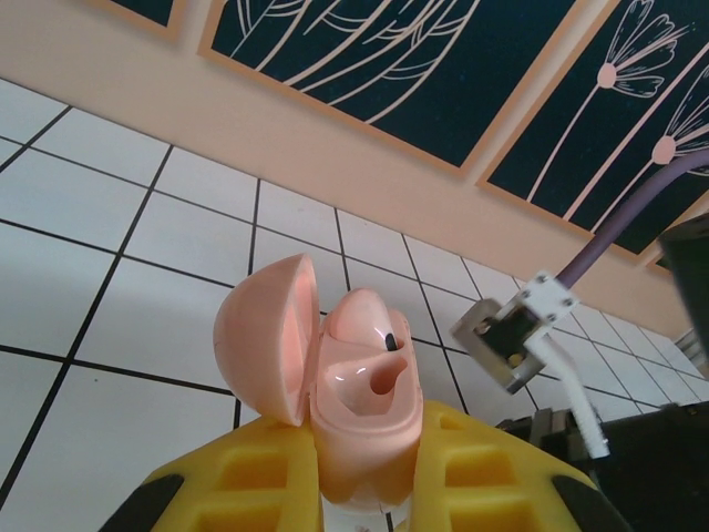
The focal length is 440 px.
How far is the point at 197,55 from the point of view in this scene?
429 millimetres

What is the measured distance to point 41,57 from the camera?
41.3cm

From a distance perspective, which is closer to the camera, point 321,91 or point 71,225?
point 71,225

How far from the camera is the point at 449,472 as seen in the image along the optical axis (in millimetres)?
70

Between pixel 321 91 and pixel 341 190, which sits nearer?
pixel 321 91

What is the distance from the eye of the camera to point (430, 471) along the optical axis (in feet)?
0.212

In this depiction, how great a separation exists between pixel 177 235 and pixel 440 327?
272mm

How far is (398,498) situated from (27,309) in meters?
0.272

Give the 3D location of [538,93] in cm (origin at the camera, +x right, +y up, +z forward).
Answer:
(21.2, 19.9, 49.5)

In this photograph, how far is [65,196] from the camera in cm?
34.3

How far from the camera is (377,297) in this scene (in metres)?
0.098

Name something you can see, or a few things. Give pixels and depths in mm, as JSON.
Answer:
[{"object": "pink charging case", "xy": [360, 392], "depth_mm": 85}]

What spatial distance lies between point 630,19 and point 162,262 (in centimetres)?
52.4

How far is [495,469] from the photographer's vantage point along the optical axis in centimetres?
6.9

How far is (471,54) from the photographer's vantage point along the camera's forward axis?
459 millimetres

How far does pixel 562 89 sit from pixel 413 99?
0.566 feet

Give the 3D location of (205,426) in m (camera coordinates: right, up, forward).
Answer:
(-0.087, -0.093, 0.257)

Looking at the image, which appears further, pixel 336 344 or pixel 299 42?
pixel 299 42
